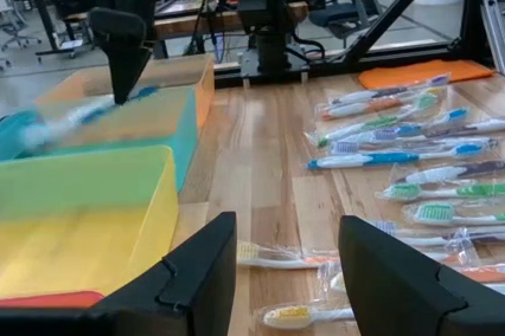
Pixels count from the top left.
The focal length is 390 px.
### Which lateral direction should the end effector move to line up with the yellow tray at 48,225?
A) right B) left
B) left

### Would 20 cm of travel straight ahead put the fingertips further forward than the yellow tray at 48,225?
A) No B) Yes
A) No

